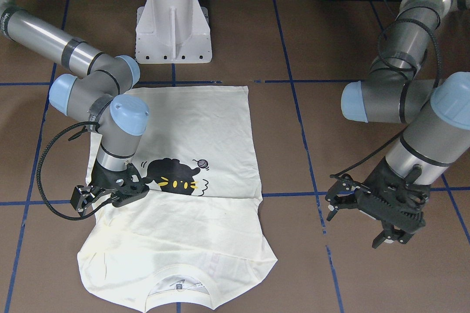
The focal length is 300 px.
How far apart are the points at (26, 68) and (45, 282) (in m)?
0.683
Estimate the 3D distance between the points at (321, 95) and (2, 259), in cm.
105.1
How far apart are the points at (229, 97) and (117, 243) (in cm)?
55.7
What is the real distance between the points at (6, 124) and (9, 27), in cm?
33.5
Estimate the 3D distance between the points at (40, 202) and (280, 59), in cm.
89.6
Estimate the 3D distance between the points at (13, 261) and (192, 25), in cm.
88.9
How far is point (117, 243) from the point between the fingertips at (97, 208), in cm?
10.5
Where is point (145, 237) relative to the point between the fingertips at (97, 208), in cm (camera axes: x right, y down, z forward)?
12.0, 8.0, 1.7
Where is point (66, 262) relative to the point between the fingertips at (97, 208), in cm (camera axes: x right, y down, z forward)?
-7.4, 13.4, -1.1
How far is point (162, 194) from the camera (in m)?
0.824
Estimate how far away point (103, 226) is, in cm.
76.4
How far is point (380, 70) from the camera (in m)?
0.559
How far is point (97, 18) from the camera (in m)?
1.107
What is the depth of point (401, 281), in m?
0.765
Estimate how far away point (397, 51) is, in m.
0.571
